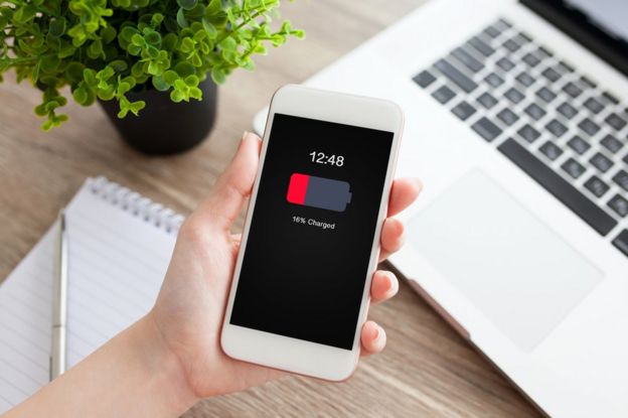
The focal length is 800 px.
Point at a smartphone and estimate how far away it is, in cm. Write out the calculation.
Position in the image: (313, 232)
Opposite edges: (283, 369), (341, 95)
Size in the image = √((341 - 283)² + (369 - 95)²) = 280 px
Actual size ≈ 16.0 cm
Depth = focal length × actual size / size in the image = 800 × 16.0 / 280 = 45.7 cm
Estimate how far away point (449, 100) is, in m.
0.536
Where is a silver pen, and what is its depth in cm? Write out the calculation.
Position in the image: (60, 302)
Opposite edges: (52, 379), (62, 210)
Size in the image = √((62 - 52)² + (379 - 210)²) = 169 px
Actual size ≈ 10.4 cm
Depth = focal length × actual size / size in the image = 800 × 10.4 / 169 = 49.2 cm
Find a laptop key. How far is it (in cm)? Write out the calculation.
Position in the image: (559, 186)
Opposite edges: (503, 142), (611, 229)
Size in the image = √((611 - 503)² + (229 - 142)²) = 139 px
Actual size ≈ 8.7 cm
Depth = focal length × actual size / size in the image = 800 × 8.7 / 139 = 50.1 cm
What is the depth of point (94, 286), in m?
0.504
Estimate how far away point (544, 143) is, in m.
0.518
